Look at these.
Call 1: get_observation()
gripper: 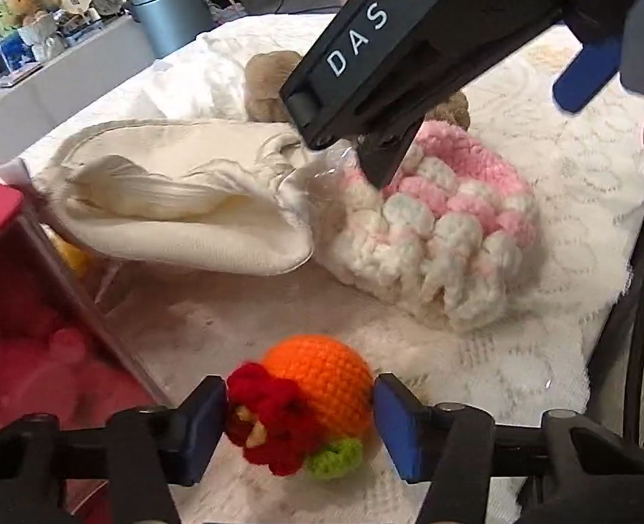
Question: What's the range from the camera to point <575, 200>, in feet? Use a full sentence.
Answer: The estimated depth of point <575, 200> from the camera is 0.7 ft.

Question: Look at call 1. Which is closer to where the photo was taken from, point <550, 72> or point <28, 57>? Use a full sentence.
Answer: Checking point <550, 72> against point <28, 57>, the one with less depth is point <550, 72>.

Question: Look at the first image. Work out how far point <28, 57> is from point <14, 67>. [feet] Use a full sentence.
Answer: A string stretched from point <28, 57> to point <14, 67> would measure 0.2 ft.

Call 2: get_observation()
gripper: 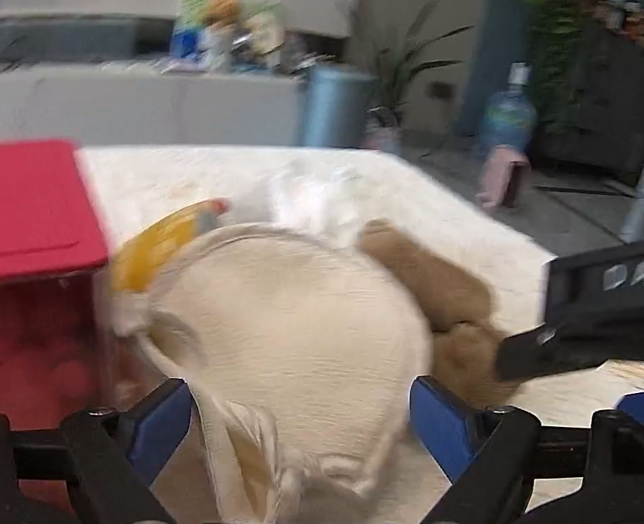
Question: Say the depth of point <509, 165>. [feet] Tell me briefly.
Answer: Along the camera's viewing axis, point <509, 165> is 5.7 ft out.

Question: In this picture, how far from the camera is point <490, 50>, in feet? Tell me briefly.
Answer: The photo places point <490, 50> at a depth of 7.6 ft.

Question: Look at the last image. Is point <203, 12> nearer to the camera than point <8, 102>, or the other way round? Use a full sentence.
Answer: Of point <8, 102> and point <203, 12>, nearest the camera position is point <8, 102>.

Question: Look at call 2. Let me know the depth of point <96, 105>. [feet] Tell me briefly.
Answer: The distance between the lens and point <96, 105> is 4.8 ft.

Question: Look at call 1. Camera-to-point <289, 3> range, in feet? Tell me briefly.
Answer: Point <289, 3> appears at a camera distance of 7.0 ft.

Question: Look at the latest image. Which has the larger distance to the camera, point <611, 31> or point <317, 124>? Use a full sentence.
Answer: As for point <611, 31> and point <317, 124>, the farther away is point <611, 31>.

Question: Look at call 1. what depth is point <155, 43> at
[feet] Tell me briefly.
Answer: The z-distance from the camera to point <155, 43> is 5.0 ft.

